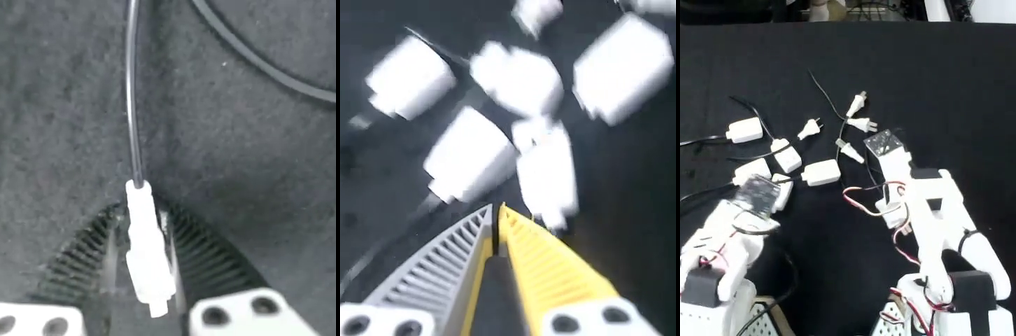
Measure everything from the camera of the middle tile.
Of the socket block at 546,175 and the spot at 530,31, the one sitting further away is the spot at 530,31.
The camera is separated from the spot at 432,321 by 2.7 inches.
Of the spot at 539,238 and the spot at 651,142, the one nearer the lens is the spot at 539,238.
